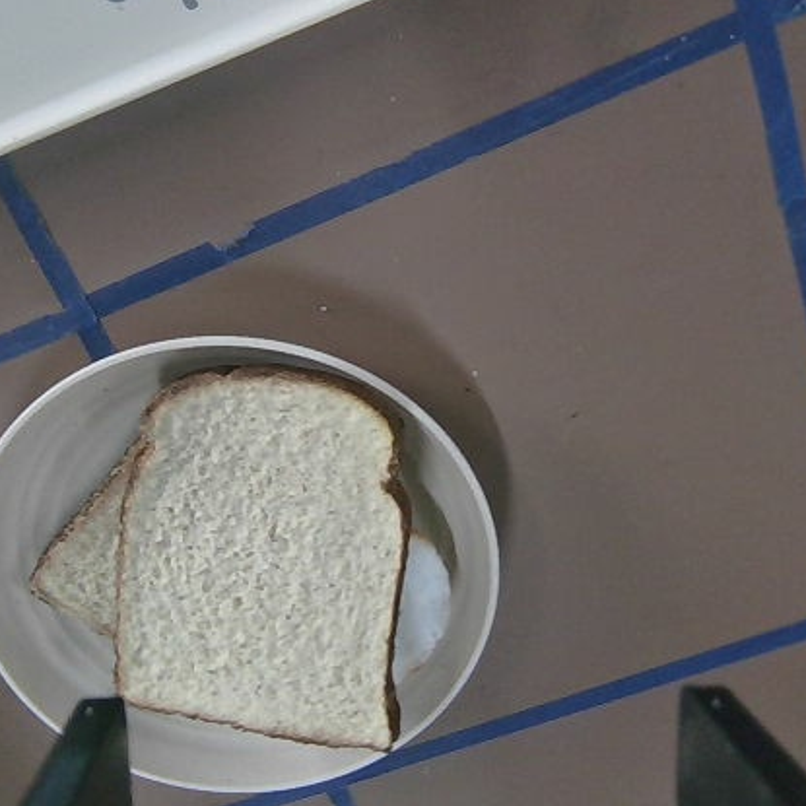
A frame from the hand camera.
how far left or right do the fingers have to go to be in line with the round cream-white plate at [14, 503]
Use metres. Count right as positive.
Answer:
-0.130
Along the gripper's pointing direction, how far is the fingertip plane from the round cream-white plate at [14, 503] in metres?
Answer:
0.176
